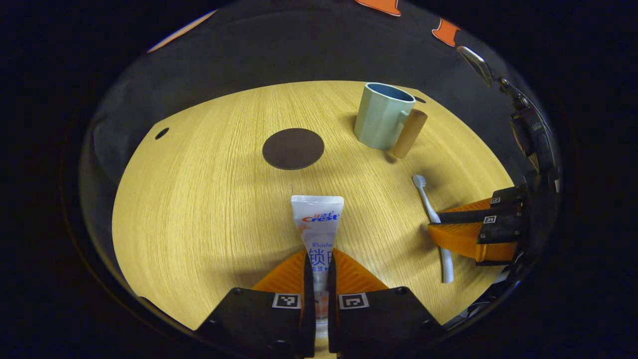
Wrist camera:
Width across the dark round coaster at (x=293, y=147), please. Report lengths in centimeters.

Measured across, the dark round coaster at (x=293, y=147) comes to 10.0 cm.

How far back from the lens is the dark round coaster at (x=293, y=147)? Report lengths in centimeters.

The distance from the camera to the dark round coaster at (x=293, y=147) is 24.9 cm.

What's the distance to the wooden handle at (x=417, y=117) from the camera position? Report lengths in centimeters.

The range from the camera to the wooden handle at (x=417, y=117) is 15.2 cm.

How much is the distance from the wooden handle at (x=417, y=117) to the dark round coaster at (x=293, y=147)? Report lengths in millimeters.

Straight-line distance, the wooden handle at (x=417, y=117) to the dark round coaster at (x=293, y=147): 190 mm.

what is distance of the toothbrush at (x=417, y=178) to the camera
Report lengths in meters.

The z-distance from the camera to the toothbrush at (x=417, y=178) is 0.217 m.

